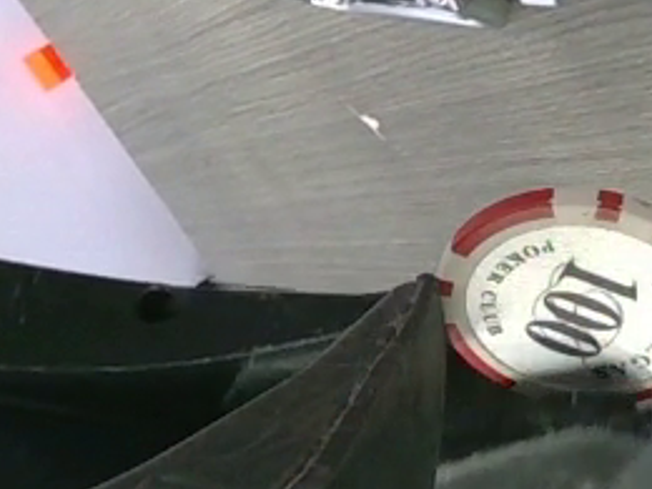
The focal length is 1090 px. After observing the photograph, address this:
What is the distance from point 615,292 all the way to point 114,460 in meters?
0.093

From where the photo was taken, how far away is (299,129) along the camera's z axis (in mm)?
527

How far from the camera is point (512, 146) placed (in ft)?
1.298

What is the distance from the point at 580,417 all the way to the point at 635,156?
0.688ft

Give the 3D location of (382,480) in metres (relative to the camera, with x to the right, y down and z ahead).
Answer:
(0.005, 0.021, 0.098)

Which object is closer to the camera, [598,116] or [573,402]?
[573,402]

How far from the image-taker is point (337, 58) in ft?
1.505

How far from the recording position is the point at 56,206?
31.54 inches

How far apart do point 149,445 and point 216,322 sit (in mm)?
23

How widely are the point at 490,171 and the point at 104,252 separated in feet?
1.476

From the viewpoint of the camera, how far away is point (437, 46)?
0.394 metres

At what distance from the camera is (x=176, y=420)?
194 mm

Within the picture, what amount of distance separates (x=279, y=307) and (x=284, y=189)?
0.403 meters

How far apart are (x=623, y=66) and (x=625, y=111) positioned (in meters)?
0.019

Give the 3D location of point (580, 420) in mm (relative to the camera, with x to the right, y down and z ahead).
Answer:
(35, 25, 148)

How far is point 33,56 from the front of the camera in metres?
0.773

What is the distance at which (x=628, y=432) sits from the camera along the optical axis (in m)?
0.150

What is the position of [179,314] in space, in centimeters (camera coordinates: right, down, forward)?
(-2.3, 1.2, 19.6)

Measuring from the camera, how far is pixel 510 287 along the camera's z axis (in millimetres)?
143
